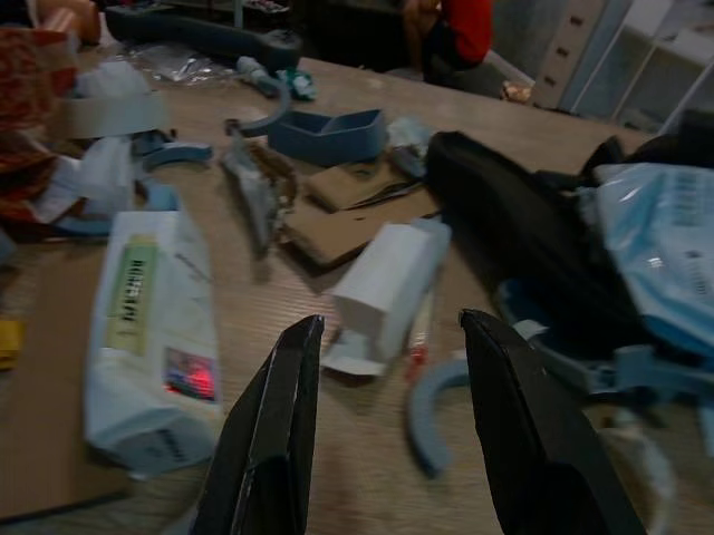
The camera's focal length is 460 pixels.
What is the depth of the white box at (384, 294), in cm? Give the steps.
Physical size ≈ 4.4 cm
Endpoints: (344, 276), (416, 310)
Size in the image = √((416 - 344)² + (310 - 276)²) = 80 px
Distance from the camera = focal length · physical size / size in the image = 460 · 4.4 / 80 = 25.3 cm
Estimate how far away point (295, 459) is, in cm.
7.2
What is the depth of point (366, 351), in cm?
22.2
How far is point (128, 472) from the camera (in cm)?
16.1
